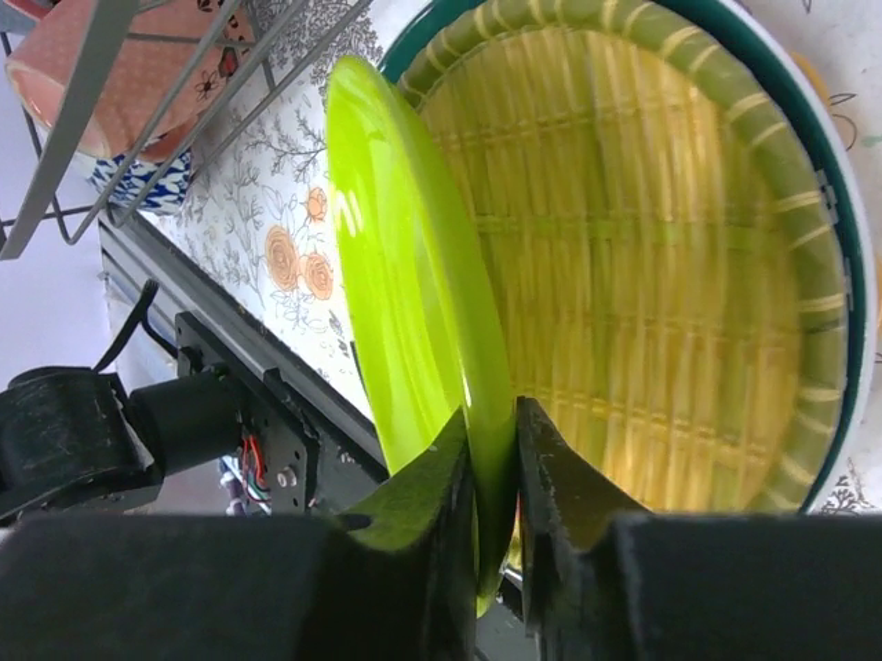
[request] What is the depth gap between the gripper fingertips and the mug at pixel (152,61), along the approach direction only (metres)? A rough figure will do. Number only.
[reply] 0.17
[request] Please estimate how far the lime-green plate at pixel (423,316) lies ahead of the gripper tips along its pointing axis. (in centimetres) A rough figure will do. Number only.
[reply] 4
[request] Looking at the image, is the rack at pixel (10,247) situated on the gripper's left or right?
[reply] left
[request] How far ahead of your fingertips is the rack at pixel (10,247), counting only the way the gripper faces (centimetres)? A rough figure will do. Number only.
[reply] 16
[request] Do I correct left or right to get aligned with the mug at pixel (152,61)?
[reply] left
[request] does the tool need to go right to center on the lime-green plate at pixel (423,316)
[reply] No
